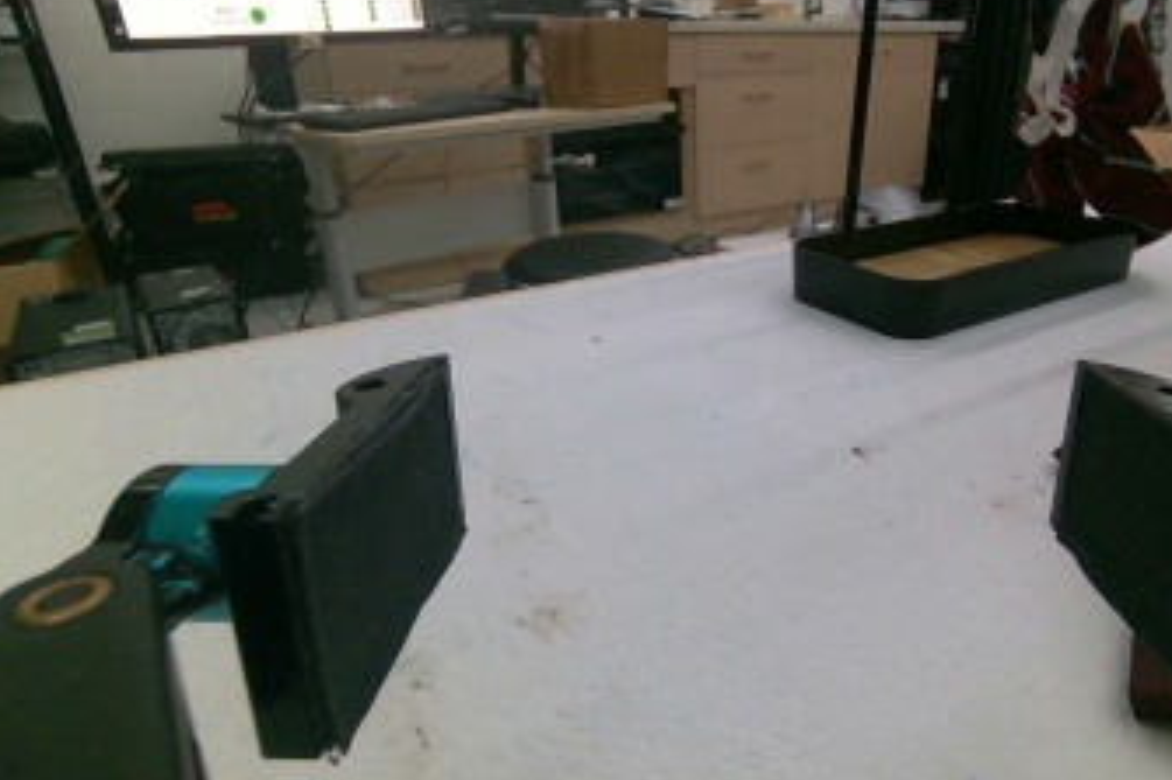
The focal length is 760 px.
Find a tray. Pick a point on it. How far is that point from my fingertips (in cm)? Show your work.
Where the fingertips would meet: pixel (747, 413), depth: about 11.4 cm
Tray: pixel (956, 281), depth: about 36.3 cm
Ahead = object depth - fingertip depth = 36.3 - 11.4 = 24.9 cm
Right of the fingertips: about 12.1 cm
Down from the fingertips: about -4.7 cm
Straight-line distance = sqrt(ahead^2 + right^2 + down^2) = sqrt(24.9^2 + 12.1^2 + (-4.7)^2) = 28.1 cm
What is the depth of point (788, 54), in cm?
284.5
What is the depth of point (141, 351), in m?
1.278
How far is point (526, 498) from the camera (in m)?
0.247
